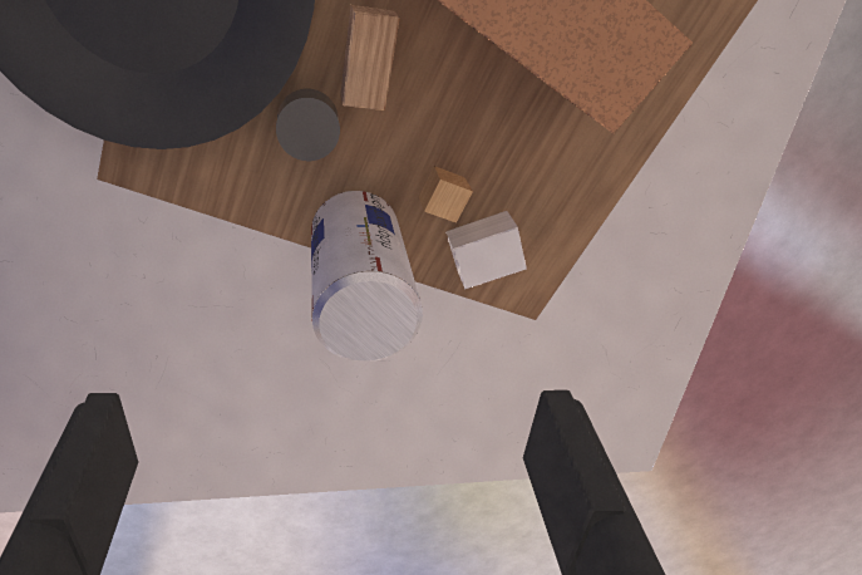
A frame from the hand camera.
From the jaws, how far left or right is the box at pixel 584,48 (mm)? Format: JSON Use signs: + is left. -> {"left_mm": -137}
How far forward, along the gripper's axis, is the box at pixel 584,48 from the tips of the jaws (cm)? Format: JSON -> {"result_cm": 24.4}
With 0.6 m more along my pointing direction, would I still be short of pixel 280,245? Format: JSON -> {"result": false}
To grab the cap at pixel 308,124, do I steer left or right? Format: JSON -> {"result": "left"}
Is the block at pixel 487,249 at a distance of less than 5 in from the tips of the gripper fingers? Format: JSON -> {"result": false}
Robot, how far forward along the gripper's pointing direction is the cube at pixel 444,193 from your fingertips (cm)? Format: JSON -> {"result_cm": 28.3}
